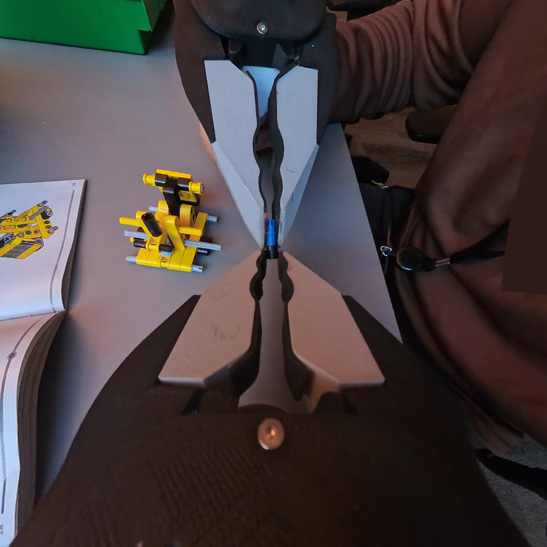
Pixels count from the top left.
Prompt: Tell me the distance between the camera and the partly built yellow model at pixel (x=170, y=222).
Response: 14.9 cm

Prompt: Tell me the distance between the camera and the blue-and-black pin at pixel (x=270, y=236).
Response: 13.9 cm

Prompt: Tell me the distance between the camera and the open instruction booklet at pixel (x=32, y=245).
Response: 16.7 cm

Prompt: Tell me the distance between the camera and the green box at pixel (x=77, y=23).
Response: 26.5 cm

Prompt: Tell me the distance between the camera and the surface at (x=483, y=403).
Response: 25.0 cm

Prompt: Tell me the distance between the camera and the surface at (x=212, y=546).
Response: 3.7 cm

